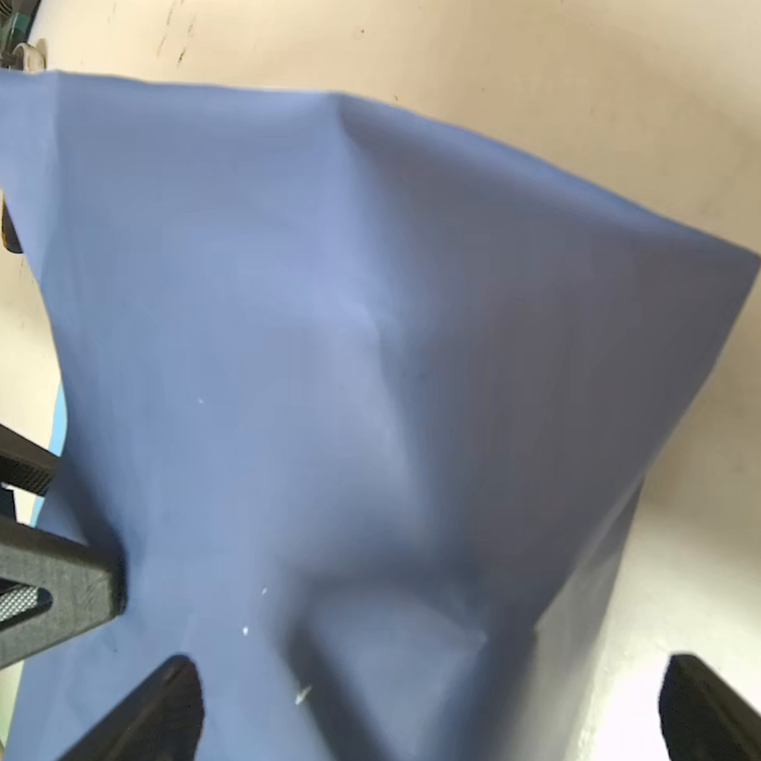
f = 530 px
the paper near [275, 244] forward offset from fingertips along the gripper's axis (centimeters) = 3.3
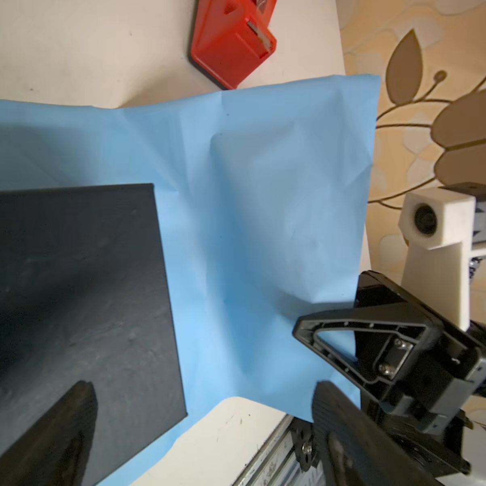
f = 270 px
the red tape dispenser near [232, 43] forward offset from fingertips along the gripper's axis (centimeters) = 22.4
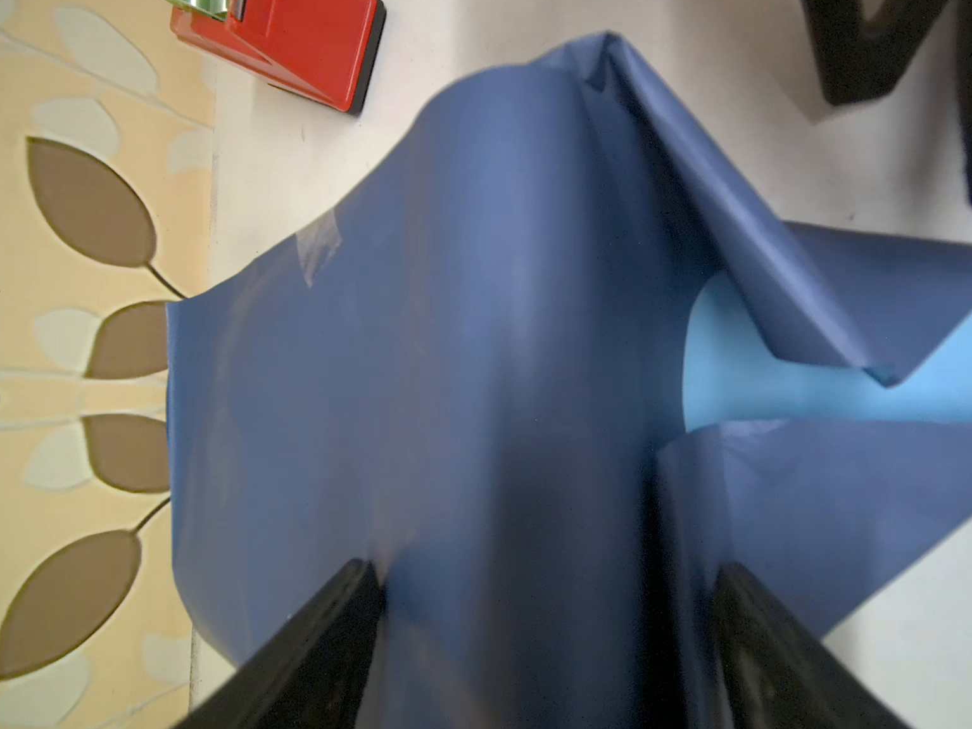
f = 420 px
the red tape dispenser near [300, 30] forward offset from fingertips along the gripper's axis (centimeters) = 20.9
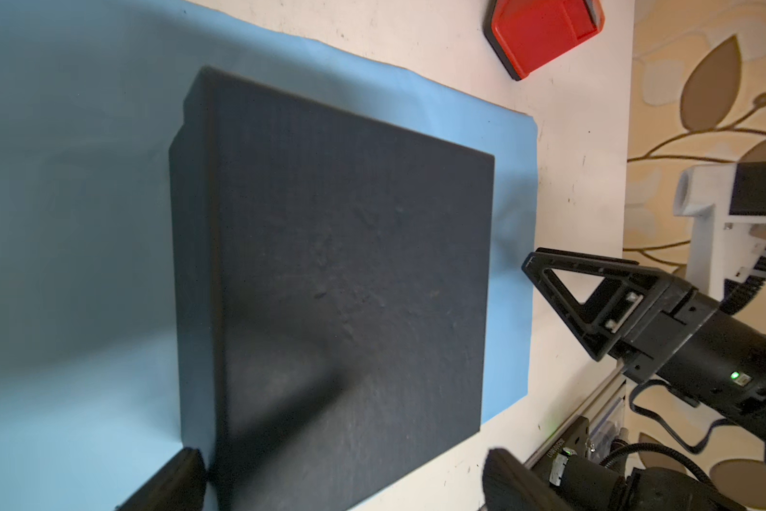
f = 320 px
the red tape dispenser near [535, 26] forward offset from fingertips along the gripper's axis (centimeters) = 23.6
